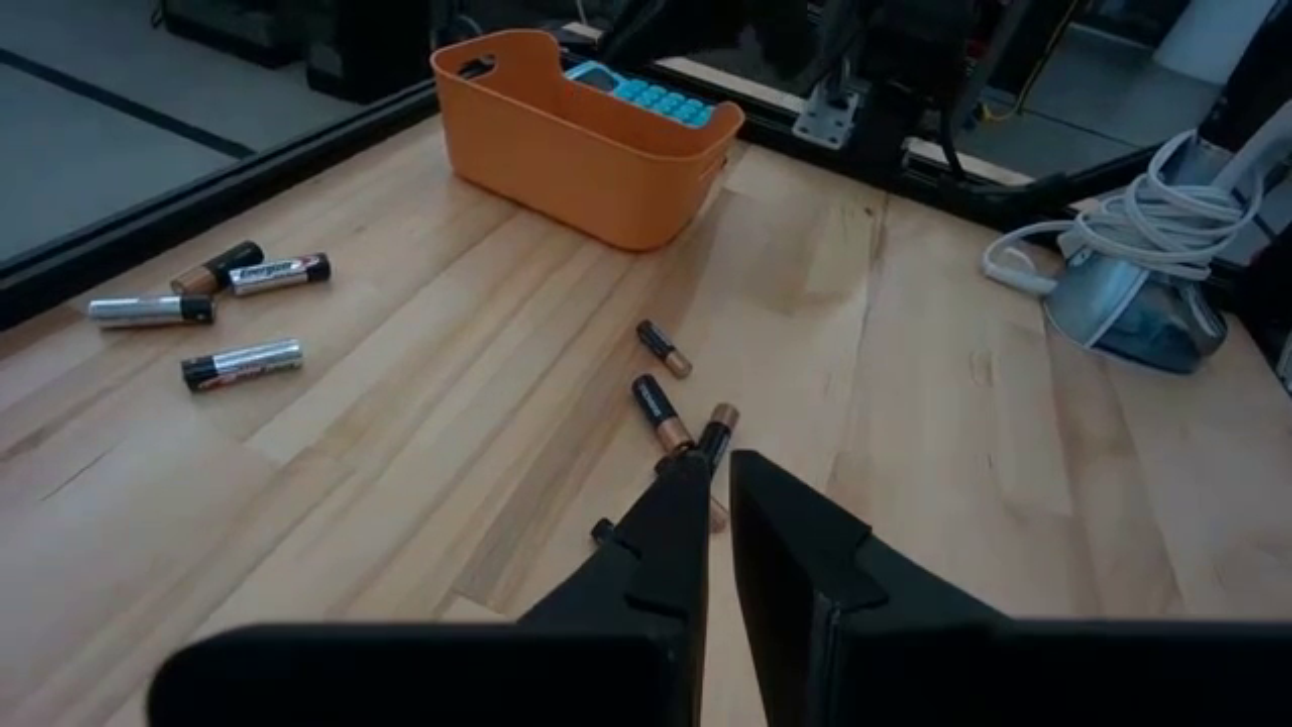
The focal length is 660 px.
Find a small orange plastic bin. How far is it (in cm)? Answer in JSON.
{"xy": [554, 144], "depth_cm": 42.3}
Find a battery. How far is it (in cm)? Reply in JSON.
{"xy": [212, 372], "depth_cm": 29.7}
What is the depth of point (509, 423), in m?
0.324
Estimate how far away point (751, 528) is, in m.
0.087
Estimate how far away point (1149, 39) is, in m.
4.975
